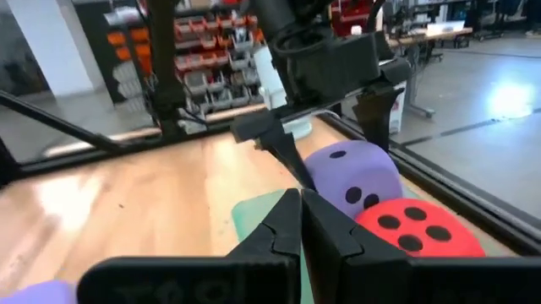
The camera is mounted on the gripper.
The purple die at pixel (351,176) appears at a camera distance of 25cm.
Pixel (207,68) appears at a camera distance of 234cm.
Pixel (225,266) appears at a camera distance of 3cm.
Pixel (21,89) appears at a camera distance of 434cm.
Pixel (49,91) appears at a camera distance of 446cm.
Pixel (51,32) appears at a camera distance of 413cm.
